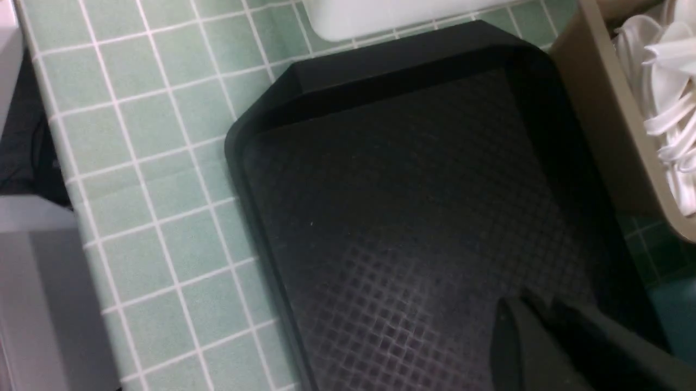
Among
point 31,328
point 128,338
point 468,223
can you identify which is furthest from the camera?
point 31,328

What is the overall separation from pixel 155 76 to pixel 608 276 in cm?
40.9

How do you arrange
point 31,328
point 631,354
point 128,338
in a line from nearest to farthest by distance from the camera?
point 631,354, point 128,338, point 31,328

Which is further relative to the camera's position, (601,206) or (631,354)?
(601,206)

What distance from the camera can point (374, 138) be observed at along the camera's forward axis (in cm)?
40.9

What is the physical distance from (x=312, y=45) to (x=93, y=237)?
225 mm

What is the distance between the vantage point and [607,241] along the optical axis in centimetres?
43.5

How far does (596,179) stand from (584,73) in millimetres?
94

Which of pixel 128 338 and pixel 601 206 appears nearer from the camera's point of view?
pixel 128 338

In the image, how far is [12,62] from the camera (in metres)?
0.39

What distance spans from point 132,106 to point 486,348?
333mm

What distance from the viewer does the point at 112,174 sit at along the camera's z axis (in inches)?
14.14

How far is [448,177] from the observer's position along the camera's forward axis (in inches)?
16.47

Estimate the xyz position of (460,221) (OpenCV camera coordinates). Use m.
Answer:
(0.086, 0.014, 0.413)

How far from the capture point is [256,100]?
0.39 metres

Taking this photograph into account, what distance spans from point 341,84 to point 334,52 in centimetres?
5.2

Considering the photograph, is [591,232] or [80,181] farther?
[591,232]

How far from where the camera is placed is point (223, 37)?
1.302ft

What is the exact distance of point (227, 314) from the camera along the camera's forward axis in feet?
1.19

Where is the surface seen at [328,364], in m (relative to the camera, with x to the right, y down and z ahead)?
(-0.022, 0.120, 0.368)

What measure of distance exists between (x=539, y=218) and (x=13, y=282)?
0.59 meters

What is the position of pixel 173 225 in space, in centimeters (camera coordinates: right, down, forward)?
(-13.6, 1.5, 36.4)

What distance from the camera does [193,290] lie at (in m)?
0.36
